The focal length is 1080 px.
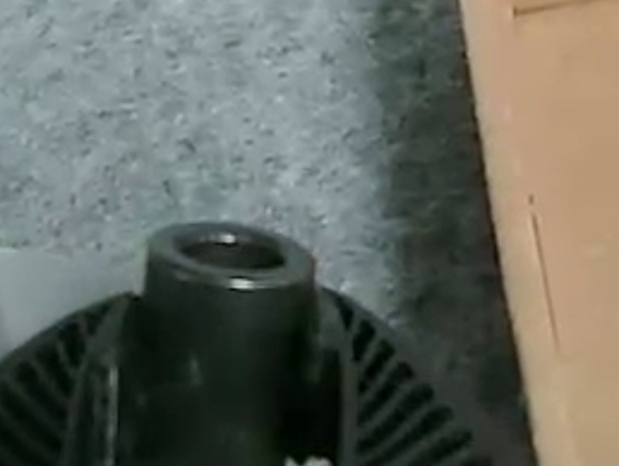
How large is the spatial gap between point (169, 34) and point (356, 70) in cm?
5.1

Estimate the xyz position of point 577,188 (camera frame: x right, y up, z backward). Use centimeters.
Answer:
(5.4, 0.9, -22.0)

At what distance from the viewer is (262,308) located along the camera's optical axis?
11.9cm

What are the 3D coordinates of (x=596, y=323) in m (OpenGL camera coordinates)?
(0.053, -0.016, -0.205)

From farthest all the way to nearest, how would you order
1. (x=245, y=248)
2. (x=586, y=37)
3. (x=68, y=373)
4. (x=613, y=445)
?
(x=586, y=37) → (x=613, y=445) → (x=245, y=248) → (x=68, y=373)

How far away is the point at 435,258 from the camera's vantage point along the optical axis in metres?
0.220

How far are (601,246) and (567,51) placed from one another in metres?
0.049

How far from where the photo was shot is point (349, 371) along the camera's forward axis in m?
0.116

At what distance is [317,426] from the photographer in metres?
0.125

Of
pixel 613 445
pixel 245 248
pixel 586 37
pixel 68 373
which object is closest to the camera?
pixel 68 373

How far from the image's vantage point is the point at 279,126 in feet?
0.806

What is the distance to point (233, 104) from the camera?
252 mm

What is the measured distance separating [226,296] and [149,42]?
164 millimetres

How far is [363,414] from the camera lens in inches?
4.36

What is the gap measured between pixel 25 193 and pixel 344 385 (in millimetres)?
157

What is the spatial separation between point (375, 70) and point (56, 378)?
15.2 centimetres

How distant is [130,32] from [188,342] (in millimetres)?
168

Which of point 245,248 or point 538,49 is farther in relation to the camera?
point 538,49

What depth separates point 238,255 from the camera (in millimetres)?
133

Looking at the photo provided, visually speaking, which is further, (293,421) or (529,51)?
(529,51)

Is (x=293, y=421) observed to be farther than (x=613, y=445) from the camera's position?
No

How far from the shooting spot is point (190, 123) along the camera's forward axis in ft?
0.827

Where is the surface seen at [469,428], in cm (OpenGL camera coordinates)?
(1.5, -1.8, -10.6)
